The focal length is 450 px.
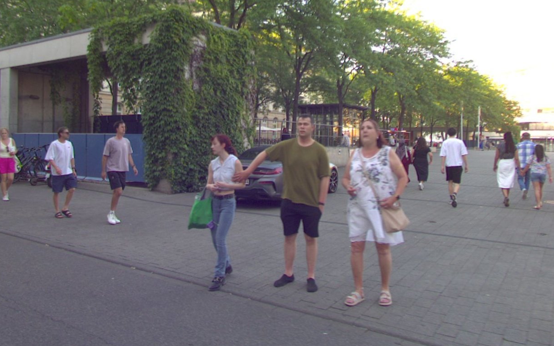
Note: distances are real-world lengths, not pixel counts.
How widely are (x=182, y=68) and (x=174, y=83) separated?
0.51m

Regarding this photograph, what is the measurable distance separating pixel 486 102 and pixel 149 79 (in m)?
62.9

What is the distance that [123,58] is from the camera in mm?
12710

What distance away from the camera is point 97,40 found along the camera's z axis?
45.3ft

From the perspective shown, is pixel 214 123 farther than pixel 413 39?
No

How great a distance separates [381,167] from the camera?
171 inches

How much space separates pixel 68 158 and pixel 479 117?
249 ft

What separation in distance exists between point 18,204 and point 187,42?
6007mm

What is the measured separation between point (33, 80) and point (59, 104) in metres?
2.86

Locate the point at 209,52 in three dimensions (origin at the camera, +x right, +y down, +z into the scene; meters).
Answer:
(-2.06, -3.57, 13.35)

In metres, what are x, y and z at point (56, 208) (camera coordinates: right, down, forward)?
(-4.49, 0.72, 8.96)

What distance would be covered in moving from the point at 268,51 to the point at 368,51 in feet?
28.3

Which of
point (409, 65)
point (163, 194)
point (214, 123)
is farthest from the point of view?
point (409, 65)

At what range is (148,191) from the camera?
1273cm

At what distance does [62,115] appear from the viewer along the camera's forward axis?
1965cm

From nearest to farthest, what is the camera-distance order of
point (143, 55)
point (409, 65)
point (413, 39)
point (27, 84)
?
1. point (143, 55)
2. point (27, 84)
3. point (409, 65)
4. point (413, 39)

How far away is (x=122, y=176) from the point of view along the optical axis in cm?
862

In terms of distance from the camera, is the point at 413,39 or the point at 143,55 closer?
the point at 143,55

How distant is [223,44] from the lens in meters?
13.9

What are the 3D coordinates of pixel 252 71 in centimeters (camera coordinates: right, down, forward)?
(-85, -341, 1539)

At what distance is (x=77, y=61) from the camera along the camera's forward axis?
1602 cm

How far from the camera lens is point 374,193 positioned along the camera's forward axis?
432cm

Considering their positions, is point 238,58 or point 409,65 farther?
point 409,65
